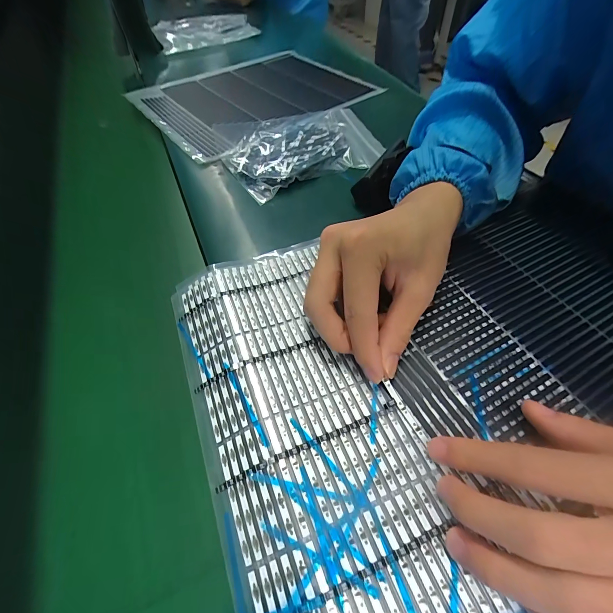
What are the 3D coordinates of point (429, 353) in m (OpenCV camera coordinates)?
(0.085, 0.033, 0.221)

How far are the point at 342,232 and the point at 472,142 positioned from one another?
176mm

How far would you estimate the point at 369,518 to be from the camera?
166mm

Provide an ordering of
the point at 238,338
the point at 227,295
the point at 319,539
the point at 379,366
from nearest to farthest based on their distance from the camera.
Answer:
the point at 319,539
the point at 379,366
the point at 238,338
the point at 227,295

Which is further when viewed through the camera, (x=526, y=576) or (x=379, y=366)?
(x=379, y=366)

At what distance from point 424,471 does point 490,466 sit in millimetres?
36

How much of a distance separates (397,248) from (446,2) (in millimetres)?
2815

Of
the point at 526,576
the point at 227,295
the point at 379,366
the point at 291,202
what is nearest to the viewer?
the point at 526,576

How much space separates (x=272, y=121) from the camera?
401mm

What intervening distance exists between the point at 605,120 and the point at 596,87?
0.029 metres

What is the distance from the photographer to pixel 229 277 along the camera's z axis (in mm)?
258

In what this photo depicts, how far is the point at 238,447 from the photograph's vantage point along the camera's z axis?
187 millimetres

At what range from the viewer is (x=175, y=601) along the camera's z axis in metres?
0.162

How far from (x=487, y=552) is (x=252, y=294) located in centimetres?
20.3

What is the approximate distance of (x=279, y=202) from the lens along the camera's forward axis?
326mm

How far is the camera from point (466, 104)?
29.5cm

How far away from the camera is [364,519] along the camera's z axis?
16.6 centimetres

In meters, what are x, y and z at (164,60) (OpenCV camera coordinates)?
(-0.248, -0.430, 0.555)

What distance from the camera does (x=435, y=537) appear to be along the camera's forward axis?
0.162 metres

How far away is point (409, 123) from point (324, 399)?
556 millimetres

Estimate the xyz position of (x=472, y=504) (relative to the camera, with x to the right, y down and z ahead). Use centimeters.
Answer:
(7.8, 9.3, 14.9)

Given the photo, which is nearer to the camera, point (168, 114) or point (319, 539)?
point (319, 539)
